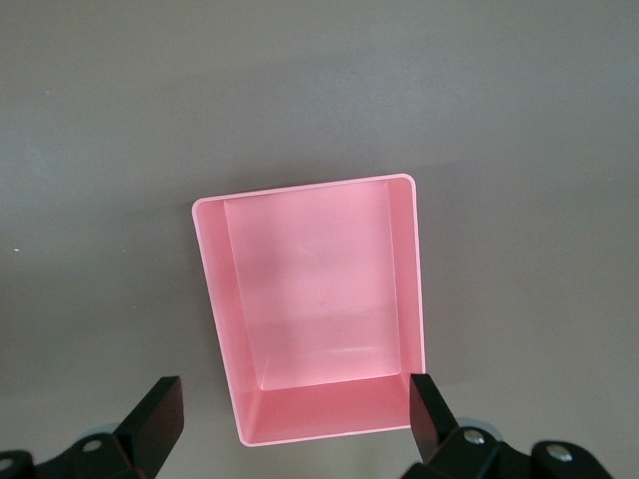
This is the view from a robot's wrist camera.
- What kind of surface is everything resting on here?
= It's a plain, smooth grey surface with a slight sheen.
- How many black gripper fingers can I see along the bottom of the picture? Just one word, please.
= Two
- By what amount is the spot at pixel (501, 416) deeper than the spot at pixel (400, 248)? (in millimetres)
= 116
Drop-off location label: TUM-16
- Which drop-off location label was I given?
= It's TUM-16.
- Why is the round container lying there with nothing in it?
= It's actually squarish, not round.
